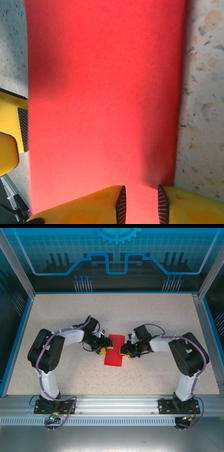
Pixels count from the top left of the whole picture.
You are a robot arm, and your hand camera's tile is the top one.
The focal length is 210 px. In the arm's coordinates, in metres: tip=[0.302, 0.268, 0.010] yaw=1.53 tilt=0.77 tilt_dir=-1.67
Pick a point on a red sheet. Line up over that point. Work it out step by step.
Red sheet: pixel (100, 81)
Where the gripper would land: (146, 192)
Offset right in the image: about -0.024 m
Offset up in the image: about 0.047 m
Image right, in the arm's axes = (cos(yaw), sin(yaw)) = (cos(1.53), sin(1.53)) = (0.041, 0.999)
Image up, in the arm's axes = (-sin(yaw), cos(yaw)) = (-0.999, 0.041)
Move = offset right * image right + offset up * image up = -0.024 * (0.041, 0.999) + 0.047 * (-0.999, 0.041) = (-0.048, -0.022) m
New position = tip + move = (0.302, 0.268) + (-0.048, -0.022) = (0.254, 0.246) m
Length of the move = sqrt((-0.048)^2 + (-0.022)^2) = 0.053 m
Lined up to begin with (within 0.02 m)? 0.053 >= 0.02, so no
